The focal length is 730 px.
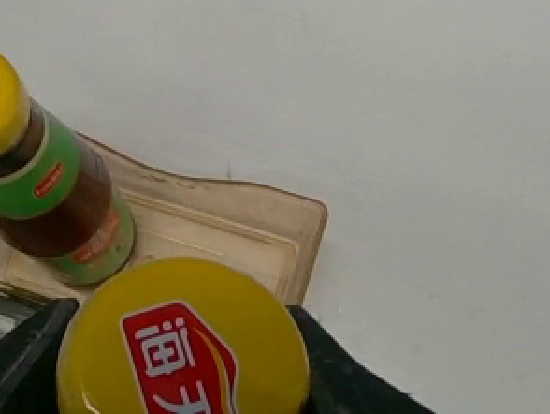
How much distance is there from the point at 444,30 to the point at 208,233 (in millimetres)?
198

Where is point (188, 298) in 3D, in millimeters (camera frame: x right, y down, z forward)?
(-13, 14, 110)

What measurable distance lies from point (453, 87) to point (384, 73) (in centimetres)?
4.0

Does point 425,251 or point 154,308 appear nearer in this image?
point 154,308

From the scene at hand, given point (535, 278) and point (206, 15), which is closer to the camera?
point (535, 278)

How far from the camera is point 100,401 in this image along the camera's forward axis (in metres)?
0.099

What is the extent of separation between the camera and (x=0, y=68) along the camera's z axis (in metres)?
0.206

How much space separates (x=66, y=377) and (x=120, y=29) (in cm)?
35.6

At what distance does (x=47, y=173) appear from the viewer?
241 mm

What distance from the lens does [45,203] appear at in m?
0.253

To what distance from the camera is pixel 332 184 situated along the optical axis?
40.7cm

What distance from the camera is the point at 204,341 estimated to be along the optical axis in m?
0.106

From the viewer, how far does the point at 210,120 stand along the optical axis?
41.4 cm

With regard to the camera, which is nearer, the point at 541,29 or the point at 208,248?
the point at 208,248

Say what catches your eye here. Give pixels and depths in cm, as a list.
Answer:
- dark bottle (182,383): 10.1 cm

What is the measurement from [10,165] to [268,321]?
0.468ft

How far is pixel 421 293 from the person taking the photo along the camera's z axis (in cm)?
39.3

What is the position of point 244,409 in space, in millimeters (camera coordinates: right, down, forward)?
(-4, 28, 101)
